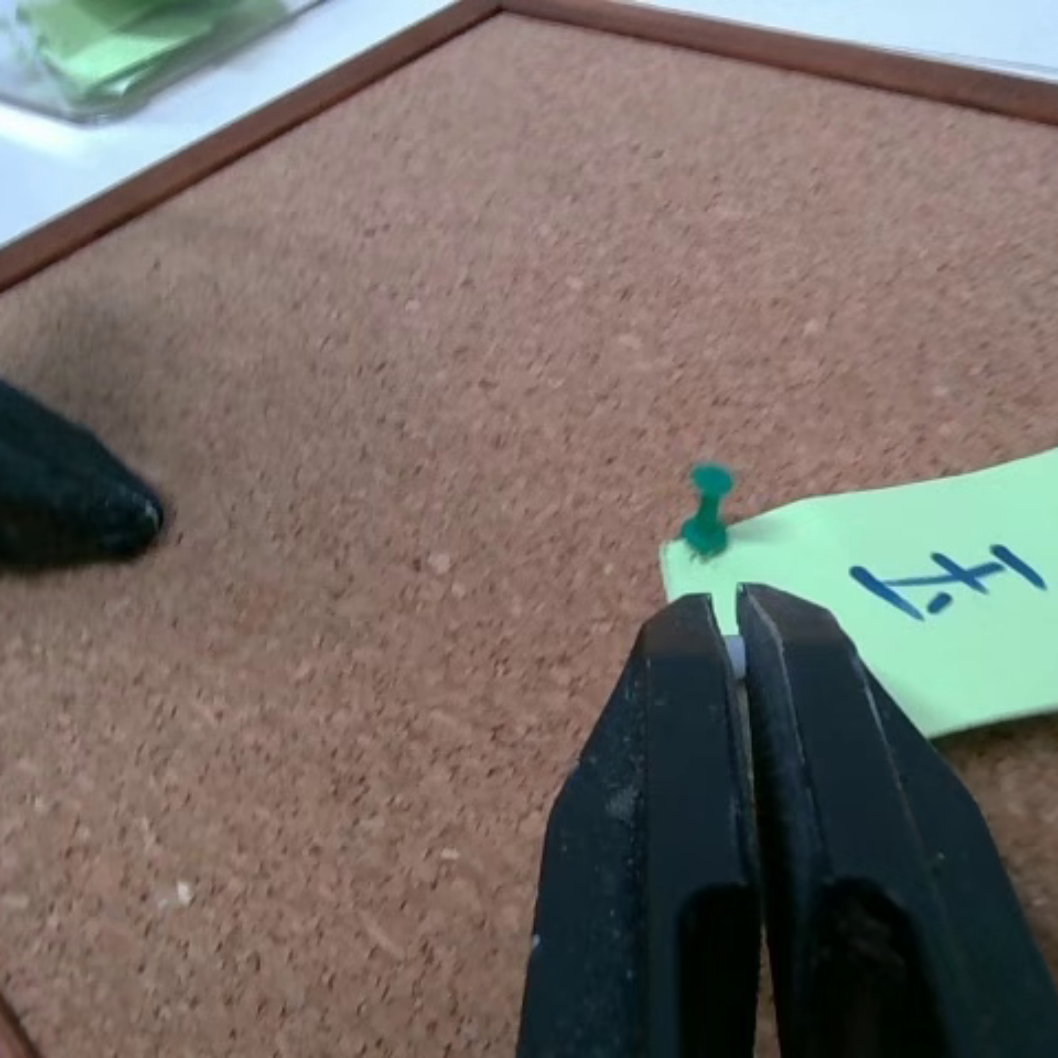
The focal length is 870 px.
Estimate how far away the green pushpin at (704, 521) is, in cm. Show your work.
Physical span ≈ 1.5 cm
Edge pixels: (701, 556), (711, 464)
Span in the image = √((711 − 701)² + (556 − 464)²) = 93 px
Distance from the camera = focal length × physical span / span in the image = 870 × 1.5 / 93 = 14.0 cm
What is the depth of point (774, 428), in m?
0.154
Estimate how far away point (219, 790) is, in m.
0.121
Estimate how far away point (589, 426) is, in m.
0.159
